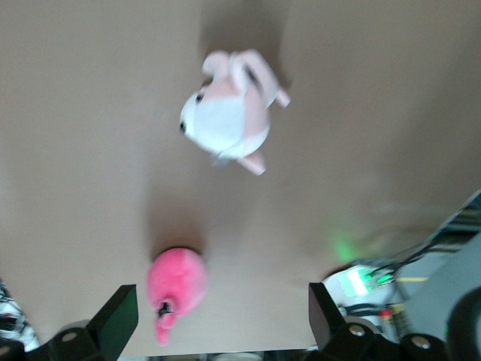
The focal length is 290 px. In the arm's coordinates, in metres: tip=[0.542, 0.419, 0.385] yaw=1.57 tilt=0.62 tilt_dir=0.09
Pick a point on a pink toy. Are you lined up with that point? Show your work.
Pink toy: at (224, 118)
Going straight down, the gripper lands at: (216, 91)
Error right in the picture ≈ 0.008 m
Error up in the picture ≈ -0.026 m
Picture right, in the arm's axes = (cos(yaw), sin(yaw)) = (cos(1.57), sin(1.57)) = (0.001, 1.000)
Picture up, in the arm's axes = (-sin(yaw), cos(yaw)) = (-1.000, 0.001)
Move = error right × picture right + error up × picture up = 0.008 × (0.001, 1.000) + (-0.026) × (-1.000, 0.001) = (0.026, 0.008) m
New position = tip + move = (0.542, 0.419) + (0.026, 0.008) = (0.568, 0.427) m
Length of the move = √(0.026² + 0.008²) = 0.027 m
Lined up (within 0.02 m)? 0.027 ≥ 0.02, so no
